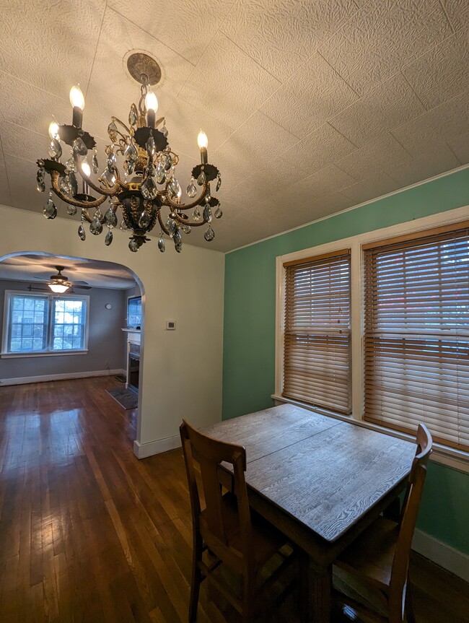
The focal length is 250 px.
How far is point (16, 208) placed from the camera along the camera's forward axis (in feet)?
7.29

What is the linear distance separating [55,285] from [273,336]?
15.7 feet

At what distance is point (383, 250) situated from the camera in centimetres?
196

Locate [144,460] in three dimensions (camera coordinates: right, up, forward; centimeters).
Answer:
(-102, -169, 278)

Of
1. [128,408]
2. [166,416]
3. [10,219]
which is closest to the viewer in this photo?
[10,219]

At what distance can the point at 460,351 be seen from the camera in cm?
157

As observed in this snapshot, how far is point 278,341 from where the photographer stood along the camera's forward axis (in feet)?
8.88

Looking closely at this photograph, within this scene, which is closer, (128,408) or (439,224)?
(439,224)

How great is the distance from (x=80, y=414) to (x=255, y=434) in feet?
12.6

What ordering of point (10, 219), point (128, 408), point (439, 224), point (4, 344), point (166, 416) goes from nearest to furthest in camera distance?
point (439, 224) < point (10, 219) < point (166, 416) < point (128, 408) < point (4, 344)

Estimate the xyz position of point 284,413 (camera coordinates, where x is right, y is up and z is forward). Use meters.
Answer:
(0.43, -0.88, 2.12)

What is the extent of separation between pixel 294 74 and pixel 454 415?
2.09 m

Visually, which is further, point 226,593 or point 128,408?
point 128,408

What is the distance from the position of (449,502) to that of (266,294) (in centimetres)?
220

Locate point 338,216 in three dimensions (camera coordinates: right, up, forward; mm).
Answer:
(960, 877, 2260)

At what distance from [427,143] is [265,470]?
2.00m

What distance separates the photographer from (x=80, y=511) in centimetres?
203

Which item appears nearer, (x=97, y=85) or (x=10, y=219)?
(x=97, y=85)

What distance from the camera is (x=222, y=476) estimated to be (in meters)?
1.33

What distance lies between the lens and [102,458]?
2.84 m

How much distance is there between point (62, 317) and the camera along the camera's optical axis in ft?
21.7

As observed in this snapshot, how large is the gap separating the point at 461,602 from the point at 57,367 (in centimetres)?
776

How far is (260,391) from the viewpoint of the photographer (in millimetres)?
2879
